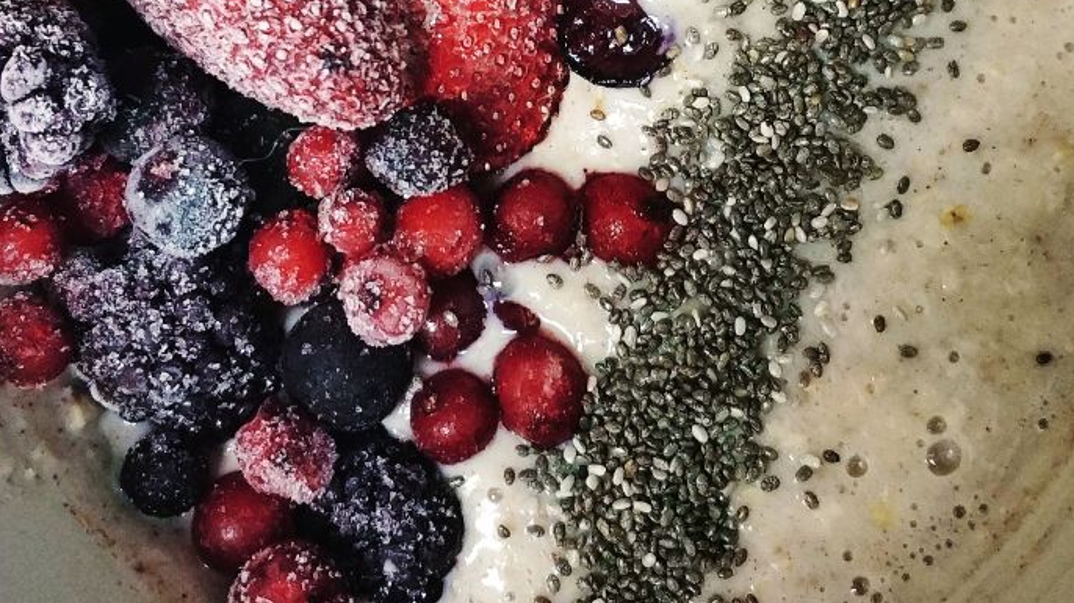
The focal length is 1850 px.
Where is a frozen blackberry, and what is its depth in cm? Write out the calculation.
Pixel: (169, 335)
Endpoints: (60, 268), (265, 395)
Apparent size = √((265 - 60)² + (395 - 268)²) = 241 px
Real size ≈ 2.4 cm
Distance = focal length · real size / apparent size = 1850 · 2.4 / 241 = 18.4 cm
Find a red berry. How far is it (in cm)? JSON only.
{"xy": [288, 602], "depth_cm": 18.1}
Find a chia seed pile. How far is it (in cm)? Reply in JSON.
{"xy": [760, 174], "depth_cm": 18.6}
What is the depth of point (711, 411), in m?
0.186
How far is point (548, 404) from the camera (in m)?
0.186
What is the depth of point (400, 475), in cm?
18.6
